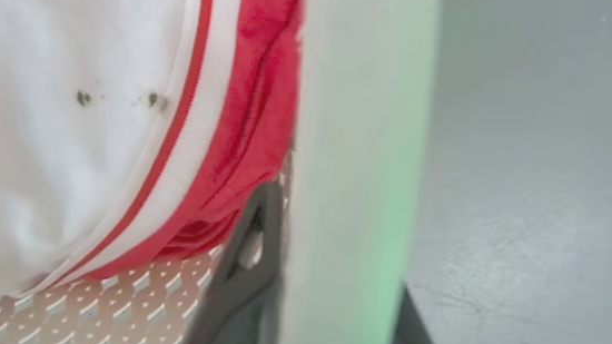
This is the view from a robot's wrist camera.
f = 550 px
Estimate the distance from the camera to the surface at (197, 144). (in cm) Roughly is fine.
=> It's 18 centimetres away.
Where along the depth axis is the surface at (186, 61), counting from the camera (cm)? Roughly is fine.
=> It's roughly 18 centimetres from the lens.
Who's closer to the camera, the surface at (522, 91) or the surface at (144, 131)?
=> The surface at (144, 131).
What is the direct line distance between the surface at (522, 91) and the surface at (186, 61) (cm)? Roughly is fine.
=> About 13 centimetres.
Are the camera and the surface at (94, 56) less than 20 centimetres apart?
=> Yes
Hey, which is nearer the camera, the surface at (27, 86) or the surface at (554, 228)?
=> The surface at (27, 86) is nearer.
